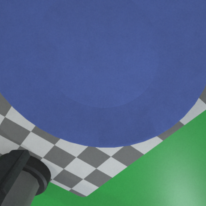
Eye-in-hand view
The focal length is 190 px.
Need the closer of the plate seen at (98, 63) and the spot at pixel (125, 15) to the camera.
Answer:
the spot at pixel (125, 15)
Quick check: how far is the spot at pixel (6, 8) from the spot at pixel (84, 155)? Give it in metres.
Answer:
0.209m
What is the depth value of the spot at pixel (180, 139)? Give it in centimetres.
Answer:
25.2cm
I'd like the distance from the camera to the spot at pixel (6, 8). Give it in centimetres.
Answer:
18.0cm
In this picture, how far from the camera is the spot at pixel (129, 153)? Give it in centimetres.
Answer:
27.9cm
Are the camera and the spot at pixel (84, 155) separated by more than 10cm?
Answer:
yes
